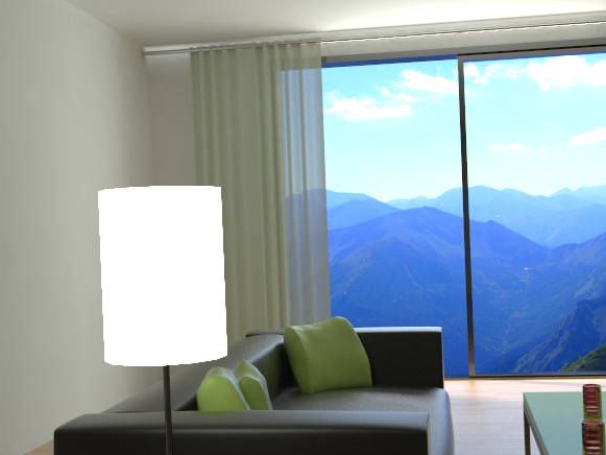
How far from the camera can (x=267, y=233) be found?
704 centimetres

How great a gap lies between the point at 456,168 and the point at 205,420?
1088 cm

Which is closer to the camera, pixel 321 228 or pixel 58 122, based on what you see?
pixel 58 122

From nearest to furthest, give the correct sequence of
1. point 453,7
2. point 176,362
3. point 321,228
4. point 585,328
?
point 176,362 → point 453,7 → point 321,228 → point 585,328

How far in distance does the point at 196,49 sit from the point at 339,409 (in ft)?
12.9

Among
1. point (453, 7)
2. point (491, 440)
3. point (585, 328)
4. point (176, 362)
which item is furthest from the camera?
point (585, 328)

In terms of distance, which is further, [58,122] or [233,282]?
[233,282]

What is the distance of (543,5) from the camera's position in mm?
6357

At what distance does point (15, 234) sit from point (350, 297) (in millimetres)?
8440

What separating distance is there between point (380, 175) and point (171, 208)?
36.6 ft

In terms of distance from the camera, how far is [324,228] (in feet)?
22.7

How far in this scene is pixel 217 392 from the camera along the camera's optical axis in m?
2.70

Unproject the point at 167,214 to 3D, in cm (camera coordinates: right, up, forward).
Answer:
(-30, 3, 205)

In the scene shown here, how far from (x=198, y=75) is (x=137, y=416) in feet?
15.9

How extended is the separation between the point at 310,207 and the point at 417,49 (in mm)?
1430

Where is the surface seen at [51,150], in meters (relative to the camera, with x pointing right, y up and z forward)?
(-1.49, 0.45, 5.49)

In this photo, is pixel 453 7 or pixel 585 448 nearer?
pixel 585 448

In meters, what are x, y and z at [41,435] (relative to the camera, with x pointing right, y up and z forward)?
(-1.47, -1.17, 5.19)

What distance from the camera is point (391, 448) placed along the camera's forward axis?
2343 millimetres

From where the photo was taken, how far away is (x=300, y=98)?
22.9ft

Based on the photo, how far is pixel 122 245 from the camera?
2.06m

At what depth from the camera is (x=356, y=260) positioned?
13079 mm

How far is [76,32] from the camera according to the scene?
5932 millimetres
